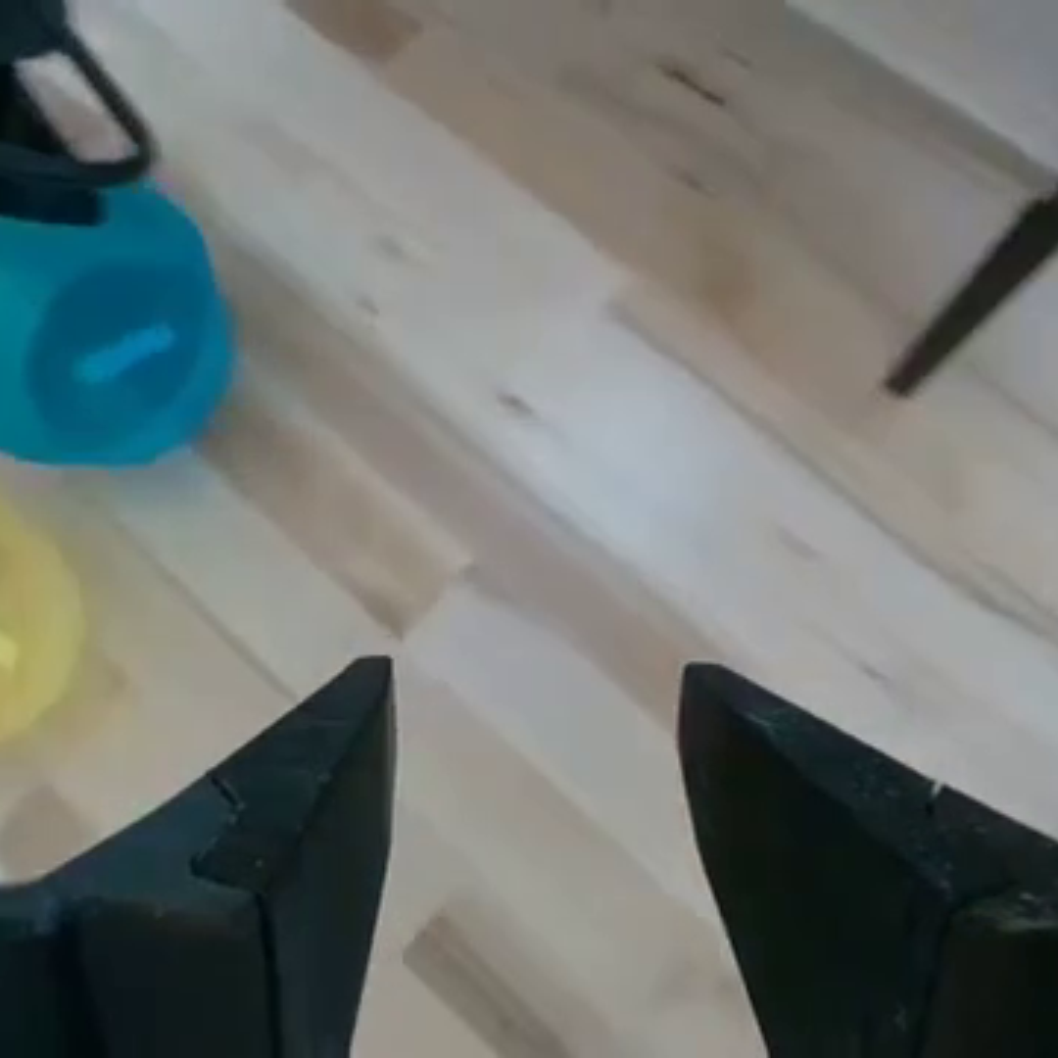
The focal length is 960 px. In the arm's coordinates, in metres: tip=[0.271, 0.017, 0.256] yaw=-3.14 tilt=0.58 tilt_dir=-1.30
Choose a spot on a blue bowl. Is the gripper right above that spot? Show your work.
Blue bowl: pixel (89, 336)
Spot straight below the gripper: (599, 717)
Gap right in the picture ≈ -0.217 m
Gap up in the picture ≈ 0.163 m
Picture right, in the arm's axes = (cos(yaw), sin(yaw)) = (cos(-3.14), sin(-3.14)) = (-1.000, -0.002)
Picture up, in the arm's axes = (-sin(yaw), cos(yaw)) = (0.002, -1.000)
Move = gap right × picture right + gap up × picture up = -0.217 × (-1.000, -0.002) + 0.163 × (0.002, -1.000) = (0.217, -0.163) m
Goal = tip + move = (0.271, 0.017) + (0.217, -0.163) = (0.488, -0.146) m
Length of the move = √(0.217² + (-0.163)²) = 0.271 m
Lined up (within 0.02 m)? 0.271 ≥ 0.02, so no
